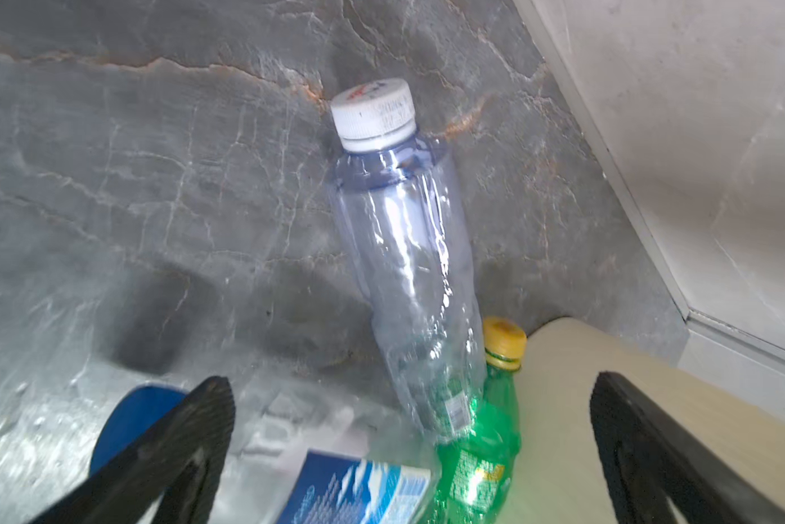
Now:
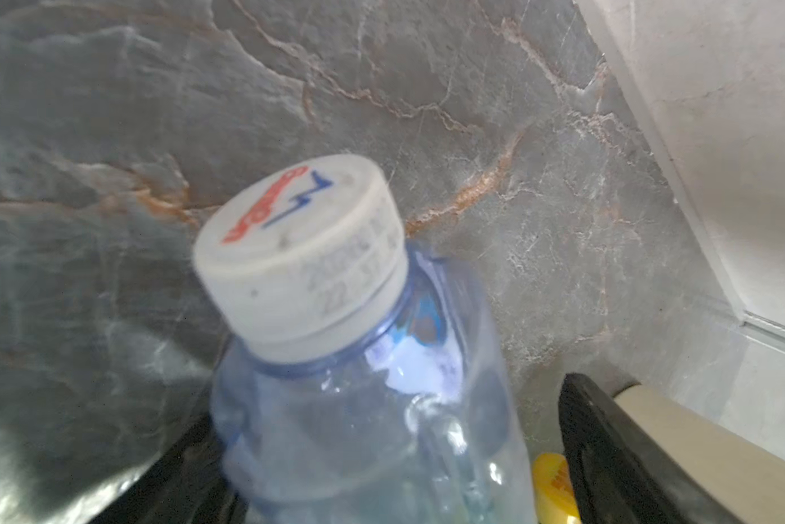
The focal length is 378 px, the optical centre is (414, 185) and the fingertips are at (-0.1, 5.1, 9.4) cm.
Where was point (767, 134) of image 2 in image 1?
[661, 127]
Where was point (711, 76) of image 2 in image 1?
[619, 81]
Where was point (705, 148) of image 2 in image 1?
[628, 139]
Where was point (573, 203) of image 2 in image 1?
[521, 153]
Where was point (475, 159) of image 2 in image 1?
[458, 107]
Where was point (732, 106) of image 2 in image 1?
[636, 104]
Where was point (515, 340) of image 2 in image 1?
[478, 238]
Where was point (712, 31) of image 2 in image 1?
[614, 49]
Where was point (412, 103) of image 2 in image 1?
[425, 68]
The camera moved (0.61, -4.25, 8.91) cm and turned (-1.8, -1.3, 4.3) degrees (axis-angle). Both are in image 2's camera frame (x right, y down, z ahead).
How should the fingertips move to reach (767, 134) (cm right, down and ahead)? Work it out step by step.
In image 1: (661, 127)
Lens distortion: small
With the camera's turn undone = (661, 127) rotated by (1.8, 1.3, -4.3) degrees = (669, 95)
Disparity in x = 669 − 767 = -98 px
Pixels from centre = 669 − 414 = 255 px
Depth = (focal length × move right − pixels from centre × move ahead) / disparity = (378 × 0.61 − 255 × 8.91) / (-98) = (230.58 − 2272.05) / (-98) = -2041.47 / (-98) = 20.8 cm
Right of the camera ≈ 19.4 cm
Down from the camera ≈ -2.6 cm
Offset = (right, down, depth) − fingertips = (19.4, -2.6, 20.8) − (-0.1, 5.1, 9.4) = (19.5, -7.7, 11.4) cm
Is that point where the fingertips would close? no
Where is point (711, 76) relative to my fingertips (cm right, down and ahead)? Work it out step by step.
In image 1: (619, 81)
Lens distortion: small
With the camera's turn undone = (619, 81) rotated by (1.8, 1.3, -4.3) degrees = (623, 51)
Disparity in x = 623 − 711 = -88 px
Pixels from centre = 623 − 414 = 209 px
Depth = (focal length × move right − pixels from centre × move ahead) / disparity = (378 × 0.61 − 209 × 8.91) / (-88) = (230.58 − 1862.19) / (-88) = -1631.61 / (-88) = 18.5 cm
Right of the camera ≈ 14.5 cm
Down from the camera ≈ -5.0 cm
Offset = (right, down, depth) − fingertips = (14.5, -5.0, 18.5) − (-0.1, 5.1, 9.4) = (14.6, -10.1, 9.1) cm
Is that point where the fingertips would close? no
